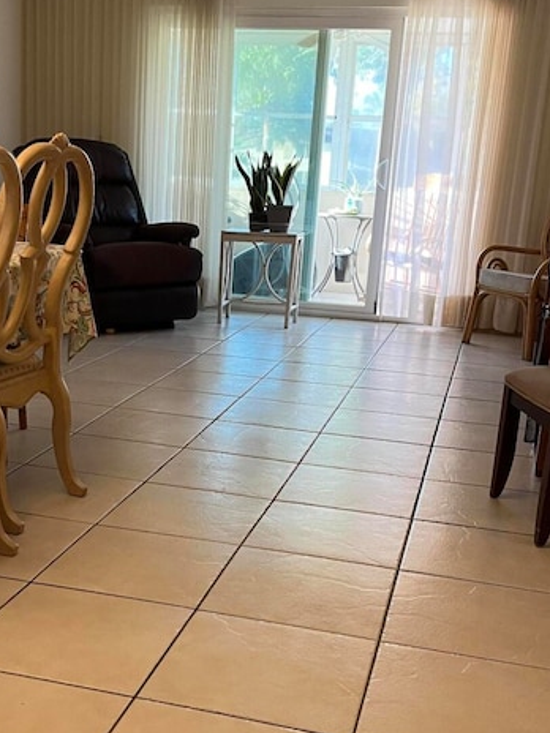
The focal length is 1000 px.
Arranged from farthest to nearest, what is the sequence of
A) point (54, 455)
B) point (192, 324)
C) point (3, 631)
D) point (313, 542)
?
point (192, 324) > point (54, 455) > point (313, 542) > point (3, 631)

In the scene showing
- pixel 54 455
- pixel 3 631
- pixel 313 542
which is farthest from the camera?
pixel 54 455

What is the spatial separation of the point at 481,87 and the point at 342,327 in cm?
170

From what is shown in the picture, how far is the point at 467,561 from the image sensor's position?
2671mm

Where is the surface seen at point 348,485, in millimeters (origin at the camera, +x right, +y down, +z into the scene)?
(237, 391, 3272)

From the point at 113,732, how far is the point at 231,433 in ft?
6.94

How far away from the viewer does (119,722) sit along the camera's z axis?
1.77m

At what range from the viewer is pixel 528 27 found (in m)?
6.39

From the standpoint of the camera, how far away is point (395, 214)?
22.3ft

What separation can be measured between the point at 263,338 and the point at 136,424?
2.28 meters

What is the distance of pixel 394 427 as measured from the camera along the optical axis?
4.07 meters

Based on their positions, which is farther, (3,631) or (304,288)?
(304,288)

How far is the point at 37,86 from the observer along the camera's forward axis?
7017 millimetres

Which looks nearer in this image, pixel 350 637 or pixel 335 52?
pixel 350 637

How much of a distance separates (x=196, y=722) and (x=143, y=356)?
356 centimetres

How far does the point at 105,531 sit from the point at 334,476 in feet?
3.10

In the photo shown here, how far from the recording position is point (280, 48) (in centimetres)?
691

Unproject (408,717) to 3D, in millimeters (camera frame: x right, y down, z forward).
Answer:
(251, 664, 1873)

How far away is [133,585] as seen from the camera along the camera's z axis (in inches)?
93.1

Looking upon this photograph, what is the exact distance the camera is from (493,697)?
198 cm

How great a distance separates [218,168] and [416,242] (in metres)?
1.42

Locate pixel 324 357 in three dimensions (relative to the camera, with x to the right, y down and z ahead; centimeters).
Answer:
(27, -4, 551)

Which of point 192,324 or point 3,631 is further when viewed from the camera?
point 192,324
